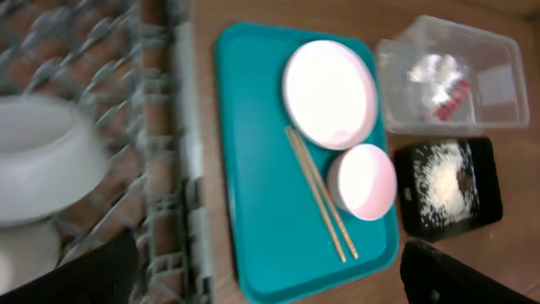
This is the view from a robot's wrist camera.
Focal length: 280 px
lateral delta fingertips to the bowl at (42, 160)
Round it.
Left: 0.17 meters.
Compute the distance along the gripper's forward axis from the finger tips to the bowl at (42, 160). Round it.
0.11 meters.
